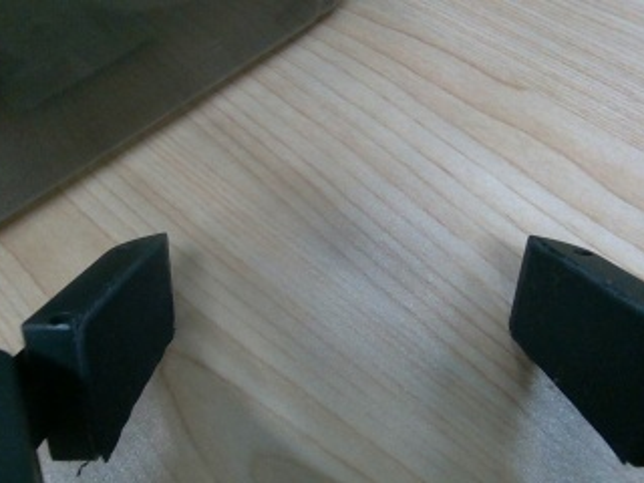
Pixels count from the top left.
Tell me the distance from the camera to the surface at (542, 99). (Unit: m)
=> 0.138
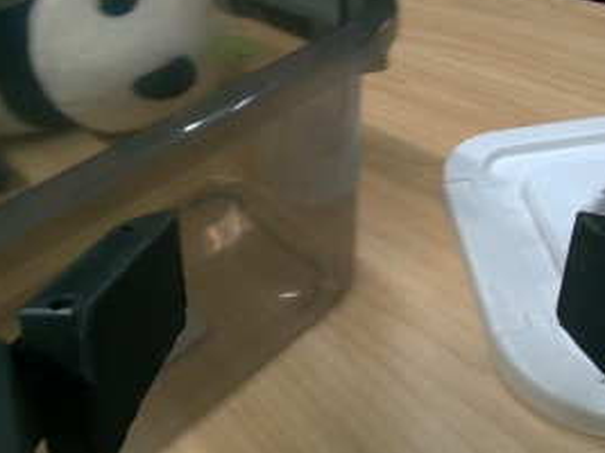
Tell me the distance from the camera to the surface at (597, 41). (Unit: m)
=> 0.350
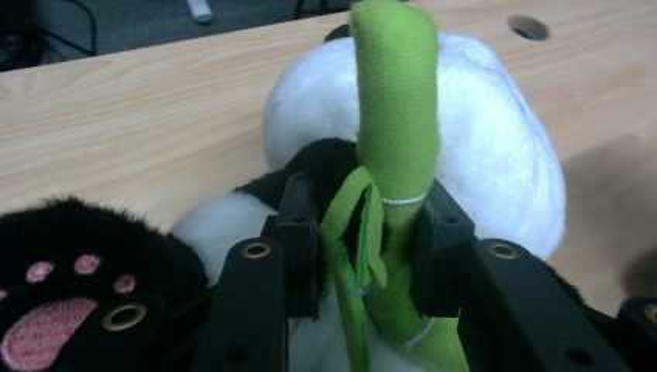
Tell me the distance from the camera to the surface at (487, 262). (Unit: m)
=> 0.067
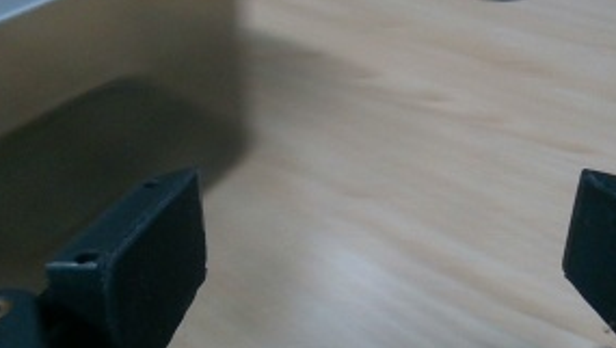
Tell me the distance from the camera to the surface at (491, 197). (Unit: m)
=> 0.224
